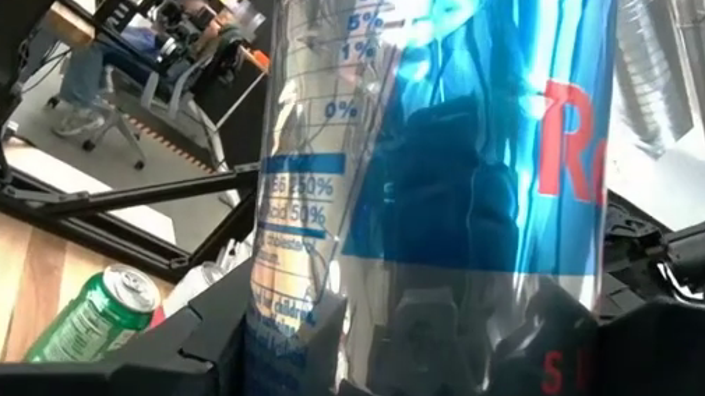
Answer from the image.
closer to camera: pixel (18,88) or pixel (485,155)? Tell me briefly.
It's pixel (485,155).

Compute the depth of pixel (330,198) in camera coordinates. Tell me briefly.
It's about 6.6 cm away.

distance camera pixel (317,292)
Tell me briefly.
About 6.6 cm from the camera.

i need the depth for pixel (602,80)
Tell me briefly.
Estimated at 6.9 cm.

